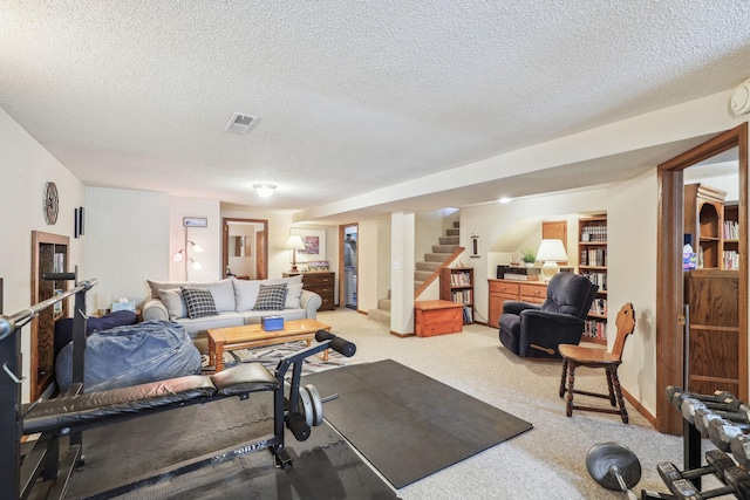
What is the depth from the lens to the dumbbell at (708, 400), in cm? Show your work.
Edges: (665, 395), (742, 403)
Real span across the line of sight ≈ 36.1 cm
Span in the image = √((742 - 665)² + (403 - 395)²) = 77 px
Focal length ≈ 360 px
Depth = focal length × real span / span in the image = 360 × 36.1 / 77 = 168.8 cm
